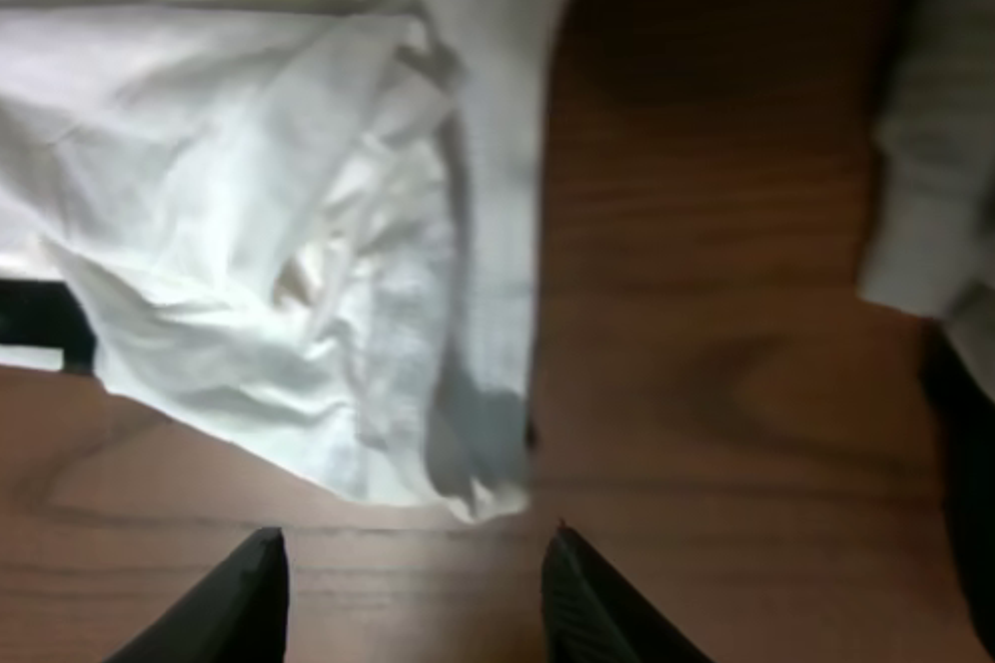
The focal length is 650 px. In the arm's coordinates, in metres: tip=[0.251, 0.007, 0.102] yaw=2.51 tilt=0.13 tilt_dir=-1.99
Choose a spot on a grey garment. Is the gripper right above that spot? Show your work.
Grey garment: at (966, 248)
Spot straight below the gripper: (427, 350)
Offset right in the image ≈ 0.141 m
Offset up in the image ≈ 0.035 m
Image right, in the arm's axes = (cos(yaw), sin(yaw)) = (cos(2.51), sin(2.51)) = (-0.807, 0.590)
Image up, in the arm's axes = (-sin(yaw), cos(yaw)) = (-0.590, -0.807)
Move = offset right · image right + offset up · image up = 0.141 · (-0.807, 0.590) + 0.035 · (-0.590, -0.807) = (-0.134, 0.055) m
New position = tip + move = (0.251, 0.007) + (-0.134, 0.055) = (0.117, 0.062) m
Length of the move = √((-0.134)² + 0.055²) = 0.145 m
Lined up (within 0.02 m)? 0.145 ≥ 0.02, so no
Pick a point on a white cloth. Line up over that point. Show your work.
White cloth: at (246, 162)
Spot straight below the gripper: (427, 350)
Offset right in the image ≈ -0.047 m
Offset up in the image ≈ 0.056 m
Image right, in the arm's axes = (cos(yaw), sin(yaw)) = (cos(2.51), sin(2.51)) = (-0.807, 0.590)
Image up, in the arm's axes = (-sin(yaw), cos(yaw)) = (-0.590, -0.807)
Move = offset right · image right + offset up · image up = -0.047 · (-0.807, 0.590) + 0.056 · (-0.590, -0.807) = (0.005, -0.073) m
New position = tip + move = (0.251, 0.007) + (0.005, -0.073) = (0.256, -0.066) m
Length of the move = √(0.005² + (-0.073)²) = 0.073 m
Already lined up (within 0.02 m)? 0.073 ≥ 0.02, so no
